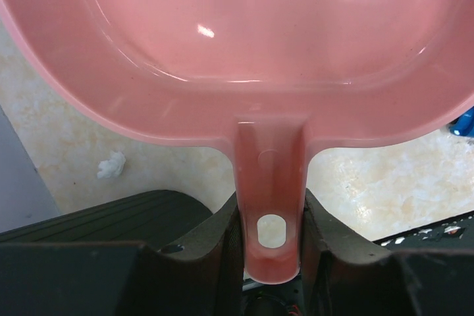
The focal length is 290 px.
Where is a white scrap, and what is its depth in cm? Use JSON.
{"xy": [111, 165], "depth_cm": 37.9}
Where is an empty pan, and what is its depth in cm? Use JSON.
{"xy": [273, 59], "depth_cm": 11.0}
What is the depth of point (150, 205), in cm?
32.8
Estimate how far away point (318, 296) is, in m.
0.074
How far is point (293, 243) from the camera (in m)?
0.121
